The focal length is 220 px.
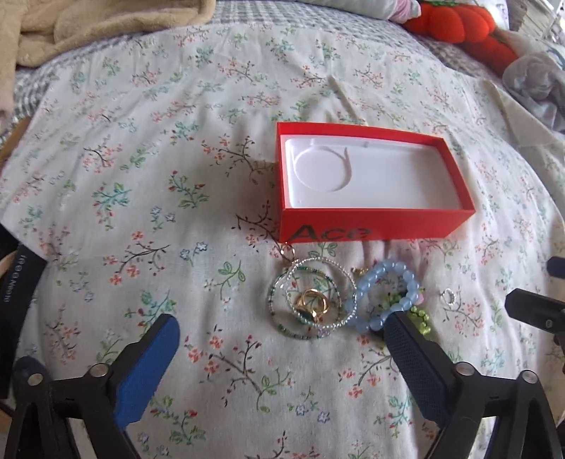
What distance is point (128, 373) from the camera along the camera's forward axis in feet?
0.205

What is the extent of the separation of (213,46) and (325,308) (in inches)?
16.97

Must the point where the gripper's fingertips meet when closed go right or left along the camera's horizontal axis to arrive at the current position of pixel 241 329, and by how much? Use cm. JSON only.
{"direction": "left", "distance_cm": 3.2}

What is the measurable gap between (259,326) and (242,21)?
498mm

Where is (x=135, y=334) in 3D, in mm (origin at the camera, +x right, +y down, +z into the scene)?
(-117, 77, 170)

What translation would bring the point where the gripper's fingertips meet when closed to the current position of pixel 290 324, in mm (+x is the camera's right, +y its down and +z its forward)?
(6, 34, 65)

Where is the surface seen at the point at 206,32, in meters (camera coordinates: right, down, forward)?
(-0.132, -0.353, 0.325)

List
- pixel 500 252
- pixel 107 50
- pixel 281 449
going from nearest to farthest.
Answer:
pixel 281 449
pixel 500 252
pixel 107 50

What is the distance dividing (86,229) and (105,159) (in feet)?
0.298

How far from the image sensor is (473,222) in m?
0.248

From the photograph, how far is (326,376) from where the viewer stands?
176mm

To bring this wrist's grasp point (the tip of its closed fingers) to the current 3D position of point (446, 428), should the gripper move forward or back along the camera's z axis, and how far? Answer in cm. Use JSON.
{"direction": "back", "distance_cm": 8.6}

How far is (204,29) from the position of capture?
1.055ft

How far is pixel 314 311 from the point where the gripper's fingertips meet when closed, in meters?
0.081

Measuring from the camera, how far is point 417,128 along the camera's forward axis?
31.1cm

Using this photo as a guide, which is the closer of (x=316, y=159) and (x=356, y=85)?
(x=316, y=159)

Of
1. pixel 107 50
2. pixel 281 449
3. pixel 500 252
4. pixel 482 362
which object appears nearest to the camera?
pixel 281 449

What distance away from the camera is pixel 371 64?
372mm

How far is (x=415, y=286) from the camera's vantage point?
21.0cm

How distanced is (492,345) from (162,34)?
646 mm

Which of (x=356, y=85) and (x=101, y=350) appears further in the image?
(x=356, y=85)

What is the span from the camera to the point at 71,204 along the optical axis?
211mm

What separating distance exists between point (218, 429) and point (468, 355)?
22.7 cm

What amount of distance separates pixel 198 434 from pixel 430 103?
0.579 m

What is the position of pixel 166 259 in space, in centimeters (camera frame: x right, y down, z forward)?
(-9.7, 1.8, 20.1)

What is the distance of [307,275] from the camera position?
21.6cm
